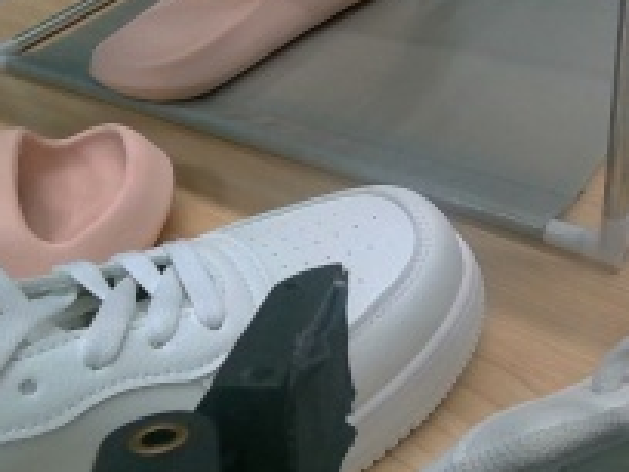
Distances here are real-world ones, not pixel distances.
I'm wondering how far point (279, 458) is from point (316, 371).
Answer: That's roughly 1.2cm.
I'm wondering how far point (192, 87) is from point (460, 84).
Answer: That's roughly 16.0cm.
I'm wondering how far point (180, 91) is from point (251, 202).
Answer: That's roughly 10.6cm.
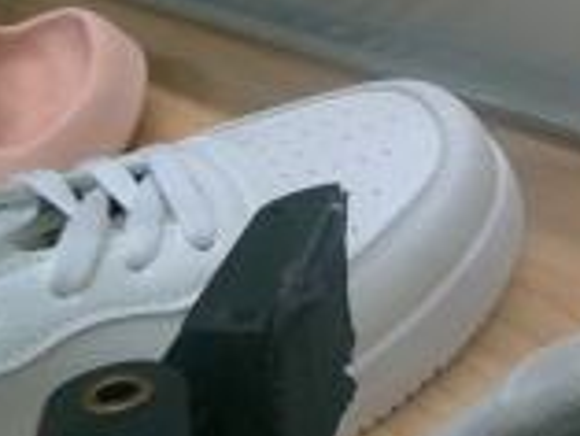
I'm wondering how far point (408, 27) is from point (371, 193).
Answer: That's roughly 16.2cm.
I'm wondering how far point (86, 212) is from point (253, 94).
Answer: That's roughly 16.5cm.
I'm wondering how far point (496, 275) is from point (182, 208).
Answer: That's roughly 9.1cm.
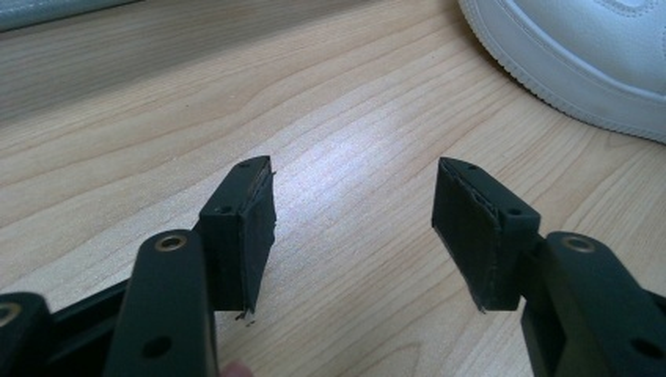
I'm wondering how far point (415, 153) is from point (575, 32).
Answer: That's roughly 13.1cm.
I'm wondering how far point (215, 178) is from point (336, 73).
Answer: That's roughly 8.5cm.
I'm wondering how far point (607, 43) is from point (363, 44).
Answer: That's roughly 13.6cm.
